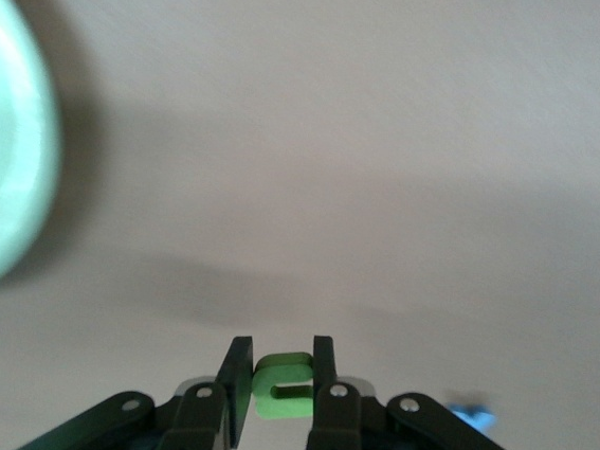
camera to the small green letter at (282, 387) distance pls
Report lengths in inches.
The camera is 6.1 inches from the small green letter at (282, 387).

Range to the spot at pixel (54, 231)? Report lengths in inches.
I'd estimate 9.0 inches.

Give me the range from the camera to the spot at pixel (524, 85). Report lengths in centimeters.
Roughly 19.7 centimeters from the viewpoint.

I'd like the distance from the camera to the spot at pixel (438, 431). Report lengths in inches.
3.9 inches from the camera.

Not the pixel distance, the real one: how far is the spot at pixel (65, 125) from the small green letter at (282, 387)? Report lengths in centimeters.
About 17.2 centimeters apart.

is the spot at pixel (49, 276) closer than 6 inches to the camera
No.

